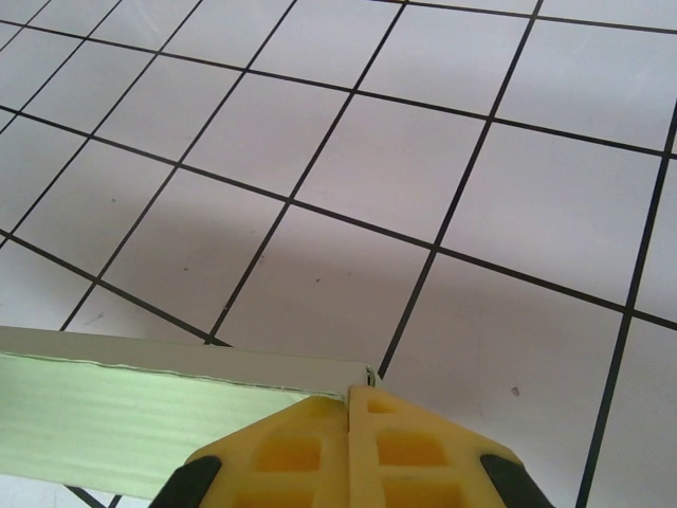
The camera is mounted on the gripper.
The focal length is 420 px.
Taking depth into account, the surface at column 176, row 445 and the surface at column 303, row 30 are 33.9 cm apart.
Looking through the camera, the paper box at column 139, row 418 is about 11.5 cm away.
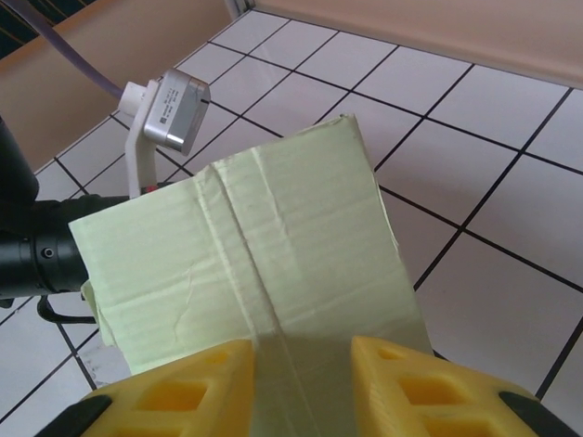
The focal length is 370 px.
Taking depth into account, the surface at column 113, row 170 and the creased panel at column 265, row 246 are 44.9 cm apart.
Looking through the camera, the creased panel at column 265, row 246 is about 9.4 cm away.
